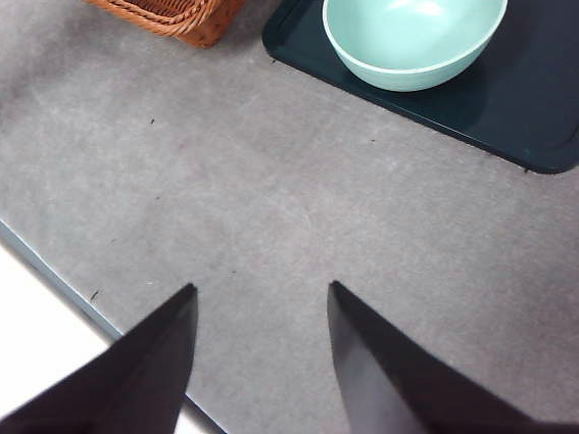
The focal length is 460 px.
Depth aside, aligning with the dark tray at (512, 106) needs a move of one hundred seventy-six millimetres to the right and eight millimetres up.
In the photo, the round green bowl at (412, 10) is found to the right of the gripper.
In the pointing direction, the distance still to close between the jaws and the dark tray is two hundred nineteen millimetres.
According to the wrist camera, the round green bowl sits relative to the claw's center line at seventy millimetres up.
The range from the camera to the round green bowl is three hundred seventy-four millimetres.
